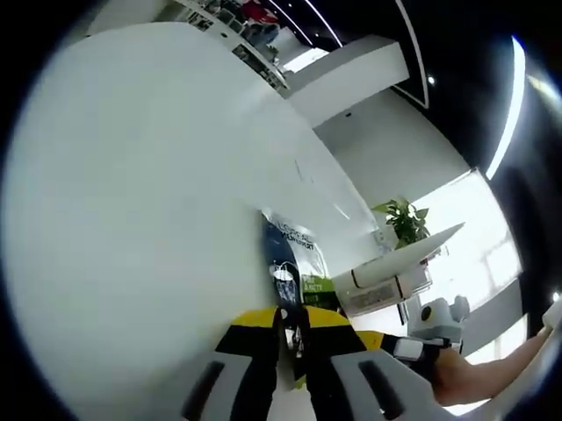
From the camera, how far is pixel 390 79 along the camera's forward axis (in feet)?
5.77

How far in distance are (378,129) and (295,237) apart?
3.14 metres

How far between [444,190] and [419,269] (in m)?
2.62

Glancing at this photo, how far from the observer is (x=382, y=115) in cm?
249.9

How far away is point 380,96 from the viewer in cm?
256.4

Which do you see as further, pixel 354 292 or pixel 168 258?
pixel 354 292

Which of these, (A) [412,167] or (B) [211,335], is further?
(A) [412,167]

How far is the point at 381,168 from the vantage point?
239.4 cm

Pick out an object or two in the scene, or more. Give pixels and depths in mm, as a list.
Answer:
- dark blue product pack (288, 254): 164 mm
- plain white table (131, 220): 67 mm
- potted plant (406, 222): 886 mm

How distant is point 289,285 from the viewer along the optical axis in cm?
14.4

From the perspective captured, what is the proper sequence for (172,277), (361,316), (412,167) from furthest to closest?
1. (412,167)
2. (361,316)
3. (172,277)

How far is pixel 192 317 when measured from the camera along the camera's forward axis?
0.243ft

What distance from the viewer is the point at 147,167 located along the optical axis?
85 millimetres

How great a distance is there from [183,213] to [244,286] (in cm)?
6.0

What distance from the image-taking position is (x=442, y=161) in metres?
1.86

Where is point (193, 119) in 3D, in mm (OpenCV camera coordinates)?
(-91, -98, 139)

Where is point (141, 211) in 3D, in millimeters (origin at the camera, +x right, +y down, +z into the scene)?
(-77, -6, 74)

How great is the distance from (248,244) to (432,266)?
2.50m
